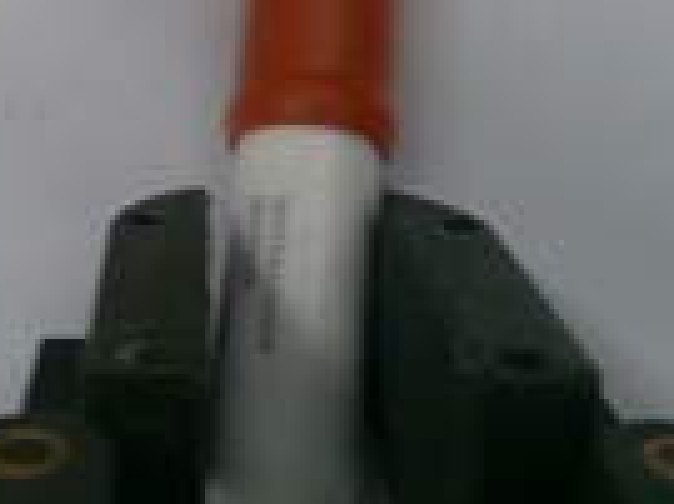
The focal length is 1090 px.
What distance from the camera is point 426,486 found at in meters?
0.082

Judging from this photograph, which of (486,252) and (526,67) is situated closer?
(486,252)

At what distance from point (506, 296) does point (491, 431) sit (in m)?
0.012

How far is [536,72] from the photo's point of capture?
0.415 ft

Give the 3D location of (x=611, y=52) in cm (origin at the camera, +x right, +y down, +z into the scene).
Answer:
(3.1, -2.3, 12.8)

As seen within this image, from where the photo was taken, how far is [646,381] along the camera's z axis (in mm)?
119

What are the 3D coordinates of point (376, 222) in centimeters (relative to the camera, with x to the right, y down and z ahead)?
(0.3, -0.3, 9.4)

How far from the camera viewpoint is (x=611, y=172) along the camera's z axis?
125 mm

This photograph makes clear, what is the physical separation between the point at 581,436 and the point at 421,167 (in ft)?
0.175

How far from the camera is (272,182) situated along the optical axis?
0.092 m

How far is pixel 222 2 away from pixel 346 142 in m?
0.039

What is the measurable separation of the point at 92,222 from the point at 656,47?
0.221 feet

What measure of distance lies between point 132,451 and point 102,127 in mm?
56

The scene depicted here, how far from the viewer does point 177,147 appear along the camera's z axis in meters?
0.119

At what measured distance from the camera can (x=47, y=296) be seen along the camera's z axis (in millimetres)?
112

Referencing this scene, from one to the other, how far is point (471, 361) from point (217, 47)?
6.2 centimetres

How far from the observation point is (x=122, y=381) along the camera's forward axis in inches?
2.75

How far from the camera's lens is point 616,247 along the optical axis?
122 mm

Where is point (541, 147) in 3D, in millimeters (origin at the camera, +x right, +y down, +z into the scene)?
(22, -12, 124)

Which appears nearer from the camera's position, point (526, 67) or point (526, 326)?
point (526, 326)

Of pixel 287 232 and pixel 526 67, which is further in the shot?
pixel 526 67
